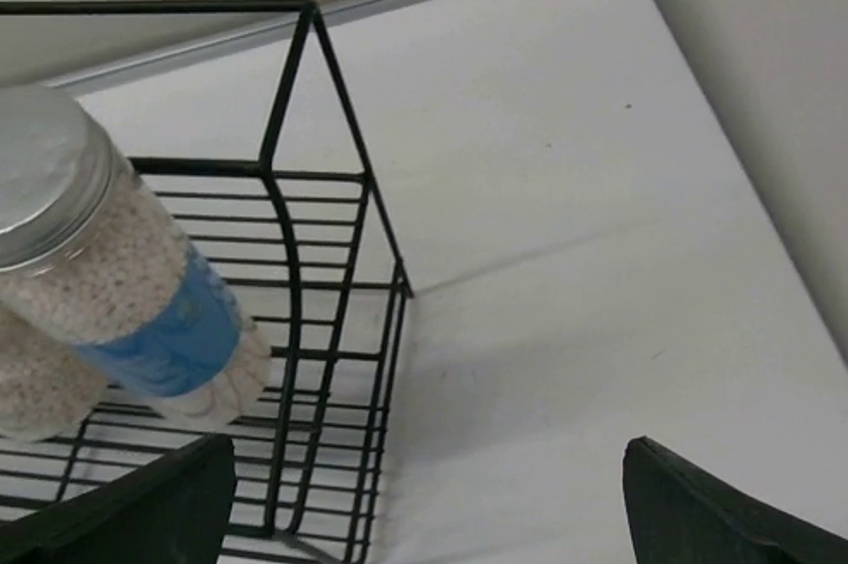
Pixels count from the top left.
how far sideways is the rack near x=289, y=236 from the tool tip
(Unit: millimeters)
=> 57 millimeters left.
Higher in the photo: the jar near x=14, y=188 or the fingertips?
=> The jar near x=14, y=188.
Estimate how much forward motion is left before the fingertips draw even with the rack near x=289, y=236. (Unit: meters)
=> 0.12 meters.
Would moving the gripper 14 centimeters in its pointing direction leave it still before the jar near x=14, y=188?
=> No.
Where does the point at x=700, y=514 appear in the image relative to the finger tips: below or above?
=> Below.
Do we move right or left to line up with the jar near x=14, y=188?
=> Left.
